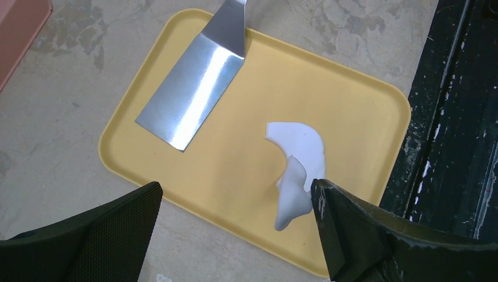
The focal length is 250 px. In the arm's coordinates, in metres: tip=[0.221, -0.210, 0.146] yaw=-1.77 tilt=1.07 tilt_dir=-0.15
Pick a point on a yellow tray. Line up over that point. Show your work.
Yellow tray: at (291, 86)
Where the gripper would land: (254, 192)
Gap right in the image ≈ 0.044 m
Gap up in the image ≈ 0.122 m
Image right, in the arm's axes = (cos(yaw), sin(yaw)) = (cos(-1.77), sin(-1.77)) = (-0.198, -0.980)
Image up, in the arm's axes = (-sin(yaw), cos(yaw)) = (0.980, -0.198)
Move = gap right * image right + gap up * image up = 0.044 * (-0.198, -0.980) + 0.122 * (0.980, -0.198) = (0.111, -0.067) m
Target = tip + move = (0.221, -0.210) + (0.111, -0.067) = (0.332, -0.277) m
Distance to move = sqrt(0.111^2 + (-0.067)^2) = 0.130 m
Already lined up (within 0.02 m)? 0.130 >= 0.02, so no
